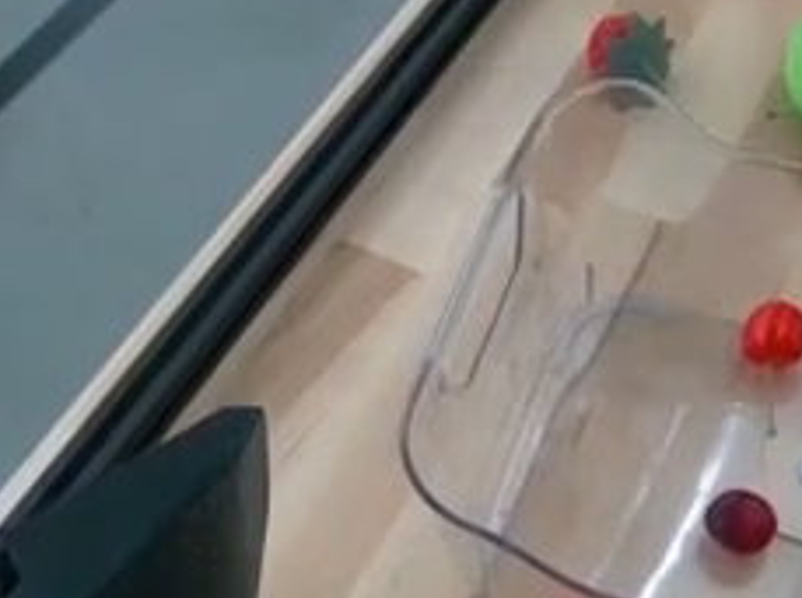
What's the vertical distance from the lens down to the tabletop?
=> ~0.374 m
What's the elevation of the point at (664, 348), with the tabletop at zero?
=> ~0.000 m
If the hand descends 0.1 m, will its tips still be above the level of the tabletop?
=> yes
